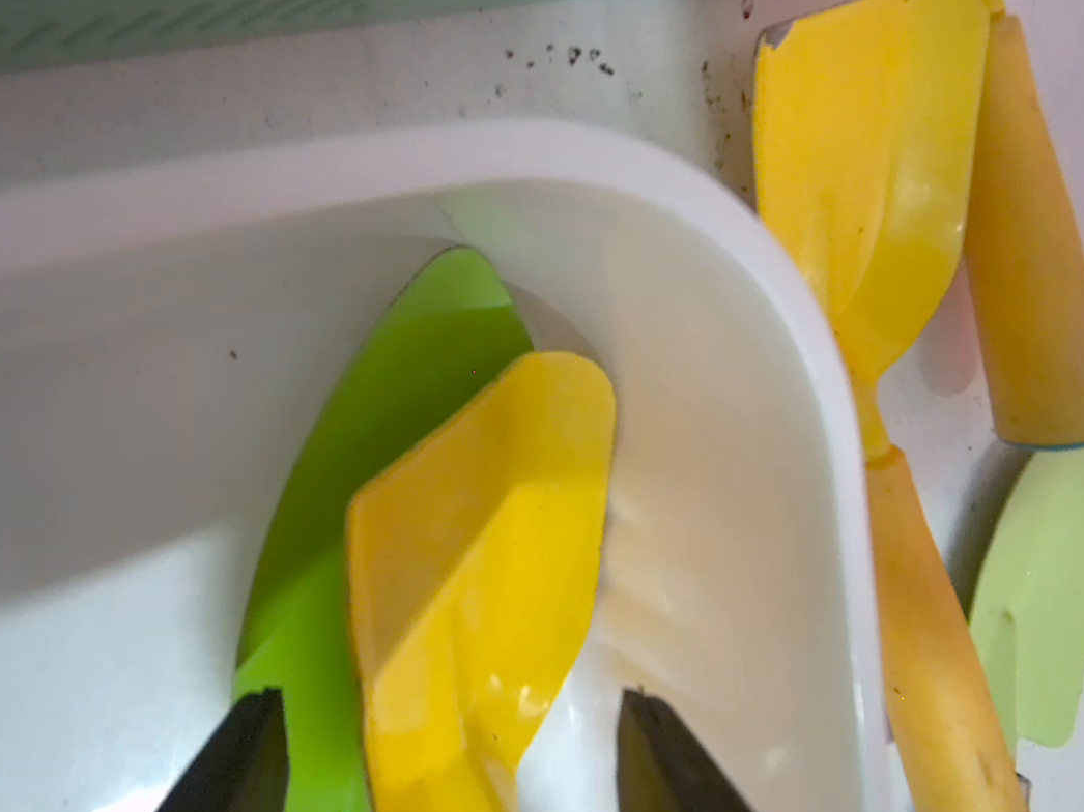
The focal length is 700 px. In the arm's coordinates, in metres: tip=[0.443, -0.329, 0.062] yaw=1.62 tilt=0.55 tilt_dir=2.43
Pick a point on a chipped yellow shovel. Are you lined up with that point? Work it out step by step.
Chipped yellow shovel: pixel (474, 528)
Going straight down, the gripper lands at: (407, 678)
Gap right in the picture ~ 0.012 m
Gap up in the picture ~ 0.021 m
Picture right, in the arm's axes = (cos(yaw), sin(yaw)) = (cos(1.62), sin(1.62)) = (-0.049, 0.999)
Picture up, in the arm's axes = (-sin(yaw), cos(yaw)) = (-0.999, -0.049)
Move = gap right * picture right + gap up * picture up = 0.012 * (-0.049, 0.999) + 0.021 * (-0.999, -0.049) = (-0.022, 0.011) m
New position = tip + move = (0.443, -0.329) + (-0.022, 0.011) = (0.421, -0.318) m
Length of the move = sqrt((-0.022)**2 + 0.011**2) = 0.025 m
Lined up (within 0.02 m)? 0.025 >= 0.02, so no
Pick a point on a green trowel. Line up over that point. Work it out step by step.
Green trowel: pixel (446, 339)
Going straight down, the gripper lands at: (407, 678)
Gap right in the picture ~ 0.010 m
Gap up in the picture ~ 0.050 m
Picture right, in the arm's axes = (cos(yaw), sin(yaw)) = (cos(1.62), sin(1.62)) = (-0.049, 0.999)
Picture up, in the arm's axes = (-sin(yaw), cos(yaw)) = (-0.999, -0.049)
Move = gap right * picture right + gap up * picture up = 0.010 * (-0.049, 0.999) + 0.050 * (-0.999, -0.049) = (-0.050, 0.008) m
New position = tip + move = (0.443, -0.329) + (-0.050, 0.008) = (0.393, -0.321) m
Length of the move = sqrt((-0.050)**2 + 0.008**2) = 0.051 m
Already lined up (within 0.02 m)? 0.051 >= 0.02, so no
